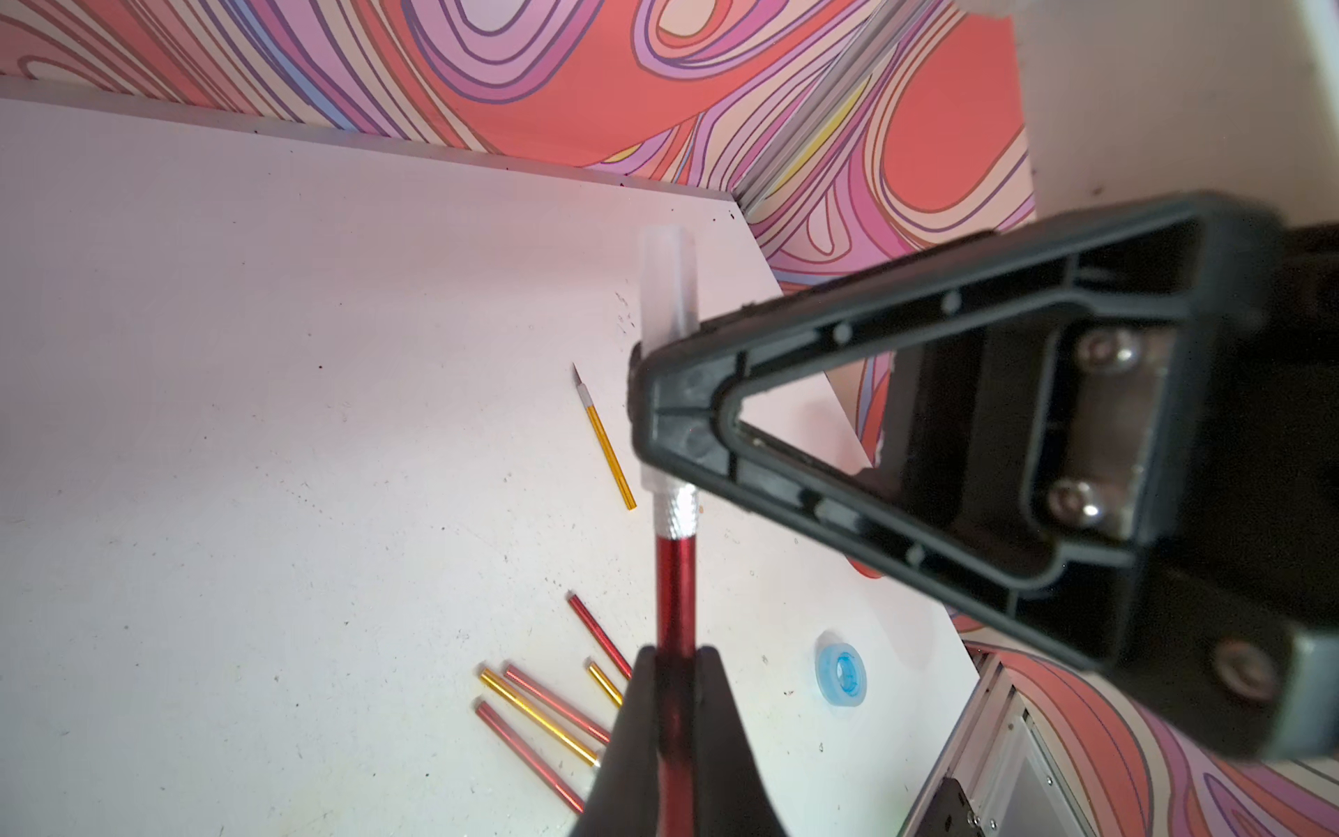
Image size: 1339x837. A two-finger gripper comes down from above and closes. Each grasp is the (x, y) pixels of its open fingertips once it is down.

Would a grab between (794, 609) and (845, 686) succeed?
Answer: No

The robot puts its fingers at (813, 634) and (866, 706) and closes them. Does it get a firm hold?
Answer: Yes

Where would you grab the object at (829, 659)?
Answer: [[830, 633], [846, 721]]

